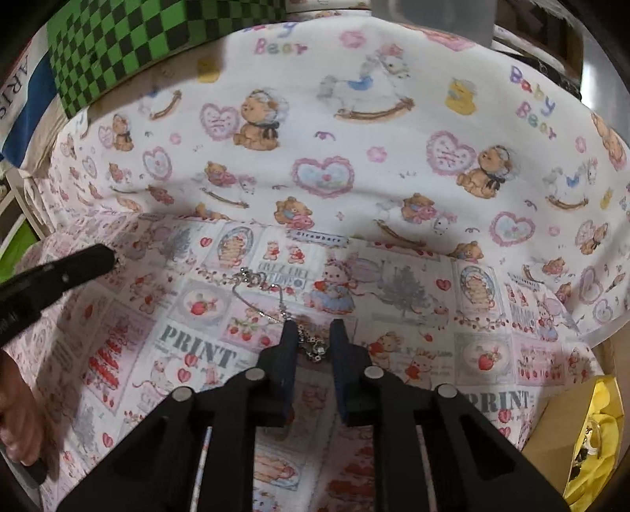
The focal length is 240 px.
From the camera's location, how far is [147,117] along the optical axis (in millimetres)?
117

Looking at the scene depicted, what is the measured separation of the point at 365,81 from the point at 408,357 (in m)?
0.139

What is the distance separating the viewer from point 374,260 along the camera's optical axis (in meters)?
0.154

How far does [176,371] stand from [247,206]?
0.400 feet

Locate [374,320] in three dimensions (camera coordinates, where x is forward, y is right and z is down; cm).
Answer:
(12.9, 3.4, 3.0)

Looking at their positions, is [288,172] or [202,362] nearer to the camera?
[202,362]

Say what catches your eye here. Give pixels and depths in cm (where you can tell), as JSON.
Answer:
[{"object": "printed cloth", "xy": [394, 166], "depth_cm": 11.8}, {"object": "yellow box", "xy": [591, 445]}, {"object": "thin silver chain necklace", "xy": [260, 288]}]

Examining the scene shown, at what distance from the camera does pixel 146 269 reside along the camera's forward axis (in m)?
0.159

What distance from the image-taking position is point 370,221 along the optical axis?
0.152 metres

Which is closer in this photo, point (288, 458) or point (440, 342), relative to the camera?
point (288, 458)

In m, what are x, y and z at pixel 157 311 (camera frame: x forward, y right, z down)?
(0.136, -0.104, 0.031)

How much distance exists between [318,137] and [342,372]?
0.113m

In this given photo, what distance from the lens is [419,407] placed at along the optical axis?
0.203 ft

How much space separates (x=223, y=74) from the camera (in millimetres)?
92

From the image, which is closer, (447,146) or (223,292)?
(447,146)

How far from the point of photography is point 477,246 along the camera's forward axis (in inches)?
5.54

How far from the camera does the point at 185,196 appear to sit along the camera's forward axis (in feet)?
0.585

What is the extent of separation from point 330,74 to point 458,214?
0.109 metres
